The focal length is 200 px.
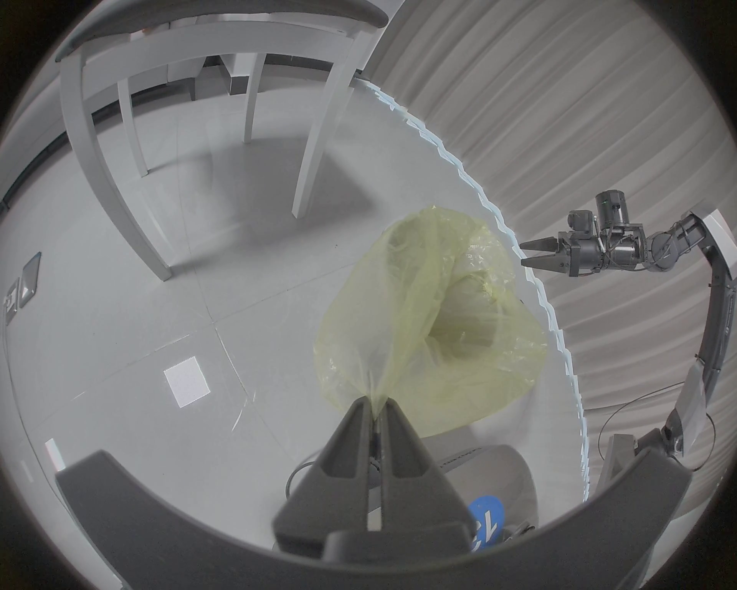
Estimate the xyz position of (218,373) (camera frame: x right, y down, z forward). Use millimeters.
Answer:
(-264, 136, 284)

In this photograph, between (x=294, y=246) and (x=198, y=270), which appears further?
(x=294, y=246)

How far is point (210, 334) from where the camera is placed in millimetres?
300

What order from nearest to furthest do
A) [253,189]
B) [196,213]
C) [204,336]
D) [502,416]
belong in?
[204,336] → [196,213] → [253,189] → [502,416]

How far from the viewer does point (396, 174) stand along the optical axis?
0.747 m

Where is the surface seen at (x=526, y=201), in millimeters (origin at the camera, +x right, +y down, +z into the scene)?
(957, -577, 941)

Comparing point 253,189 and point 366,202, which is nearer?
point 253,189

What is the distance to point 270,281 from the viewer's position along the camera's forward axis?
38.5 cm

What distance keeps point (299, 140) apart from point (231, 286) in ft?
1.950

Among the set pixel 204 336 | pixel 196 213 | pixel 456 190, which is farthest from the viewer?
pixel 456 190

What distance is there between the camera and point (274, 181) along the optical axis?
18.74 inches

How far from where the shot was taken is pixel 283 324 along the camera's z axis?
0.368m

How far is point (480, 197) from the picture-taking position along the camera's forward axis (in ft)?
3.693

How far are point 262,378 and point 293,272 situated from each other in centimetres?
22.4

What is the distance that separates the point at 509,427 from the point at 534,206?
1.162 meters

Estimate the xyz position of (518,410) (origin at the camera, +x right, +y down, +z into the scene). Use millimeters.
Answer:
(584, 442, 595)

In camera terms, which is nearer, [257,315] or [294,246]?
[257,315]

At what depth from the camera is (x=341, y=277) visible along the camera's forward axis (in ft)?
1.519

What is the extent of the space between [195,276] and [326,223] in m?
0.336

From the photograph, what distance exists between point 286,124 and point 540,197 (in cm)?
134.8

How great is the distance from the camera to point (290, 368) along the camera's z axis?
34.5 cm

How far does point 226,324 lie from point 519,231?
59.16 inches

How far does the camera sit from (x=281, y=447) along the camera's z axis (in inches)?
11.19
